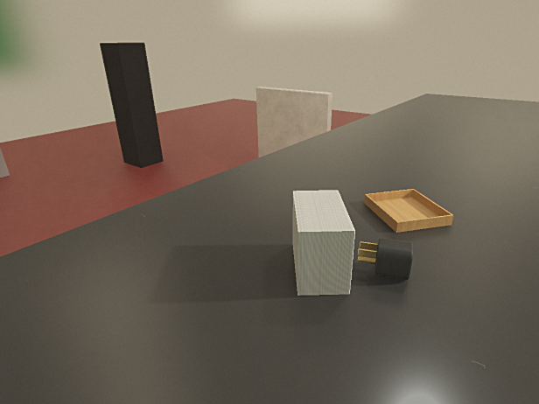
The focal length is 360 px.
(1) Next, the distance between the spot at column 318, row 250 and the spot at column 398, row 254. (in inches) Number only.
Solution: 2.9
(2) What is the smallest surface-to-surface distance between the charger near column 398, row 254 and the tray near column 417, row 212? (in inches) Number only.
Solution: 2.5
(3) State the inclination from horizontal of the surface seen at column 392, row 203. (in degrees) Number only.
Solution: 2
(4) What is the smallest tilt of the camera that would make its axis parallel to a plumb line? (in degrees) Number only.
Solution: 66
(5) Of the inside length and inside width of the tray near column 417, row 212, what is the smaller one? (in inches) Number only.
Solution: 2.5
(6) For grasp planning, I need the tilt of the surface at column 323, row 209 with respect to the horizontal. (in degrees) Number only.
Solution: 0
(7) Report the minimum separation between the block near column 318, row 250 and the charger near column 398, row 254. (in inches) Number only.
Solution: 0.5
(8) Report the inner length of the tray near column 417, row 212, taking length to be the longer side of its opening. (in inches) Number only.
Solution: 3.0
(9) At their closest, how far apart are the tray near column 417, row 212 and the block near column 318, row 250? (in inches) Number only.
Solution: 2.9
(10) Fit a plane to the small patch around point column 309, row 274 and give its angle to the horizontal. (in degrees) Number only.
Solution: 90
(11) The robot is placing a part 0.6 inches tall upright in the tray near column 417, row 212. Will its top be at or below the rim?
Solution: no
